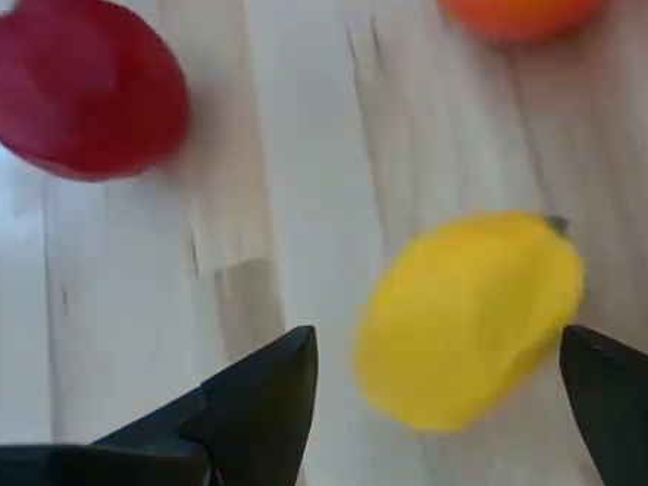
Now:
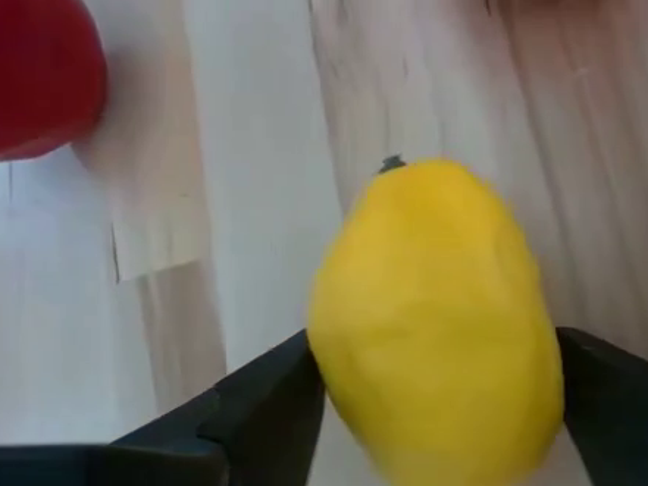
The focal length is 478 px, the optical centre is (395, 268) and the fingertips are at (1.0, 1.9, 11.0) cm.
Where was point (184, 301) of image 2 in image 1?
[252, 292]
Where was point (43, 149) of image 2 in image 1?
[141, 169]
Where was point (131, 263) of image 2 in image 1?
[207, 259]
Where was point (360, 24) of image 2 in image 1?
[396, 70]
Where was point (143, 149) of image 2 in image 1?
[217, 166]
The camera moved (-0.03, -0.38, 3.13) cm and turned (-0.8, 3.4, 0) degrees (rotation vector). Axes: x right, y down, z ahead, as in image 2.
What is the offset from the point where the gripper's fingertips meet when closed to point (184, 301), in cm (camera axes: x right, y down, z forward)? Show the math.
Same point in image 1: (252, 292)
Lens distortion: small
Without the rotation = (252, 292) rotated by (0.8, -3.4, 0) degrees = (221, 286)
Parallax in x = 221 - 184 = 37 px
Pixels from centre = 221 - 395 = -174 px
Depth = (focal length * move right - pixels from centre * move ahead) / parallax = (478 * (-0.03) - (-174) * 3.13) / 37 = (-14.34 - (-544.62)) / 37 = 530.28 / 37 = 14.3 cm
Right of the camera = (x - centre x) * depth / focal length = (184 - 395) * 14.3 / 478 = -6.3 cm
Down from the camera = (y - centre y) * depth / focal length = (301 - 268) * 14.3 / 478 = 1.0 cm
From the fingertips = (right, down, depth) - fingertips = (-6.3, 1.0, 14.3) - (1.0, 1.9, 11.0) = (-7.3, -0.9, 3.3) cm
Between the fingers? no
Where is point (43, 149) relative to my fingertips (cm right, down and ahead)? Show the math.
Same point in image 1: (141, 169)
Lens distortion: small
Without the rotation = (141, 169) rotated by (0.8, -3.4, 0) degrees = (103, 158)
Parallax in x = 103 - 43 = 60 px
Pixels from centre = 103 - 395 = -292 px
Depth = (focal length * move right - pixels from centre * move ahead) / parallax = (478 * (-0.03) - (-292) * 3.13) / 60 = (-14.34 - (-913.96)) / 60 = 899.62 / 60 = 15.0 cm
Right of the camera ~ -11.2 cm
Down from the camera ~ -3.8 cm
From the fingertips = (right, down, depth) - fingertips = (-11.2, -3.8, 15.0) - (1.0, 1.9, 11.0) = (-12.2, -5.7, 4.0) cm
Between the fingers? no
